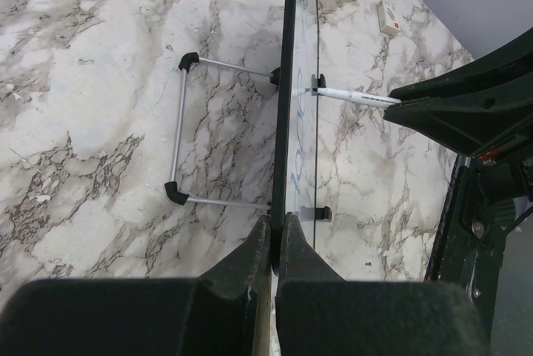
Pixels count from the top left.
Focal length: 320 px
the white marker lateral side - Right
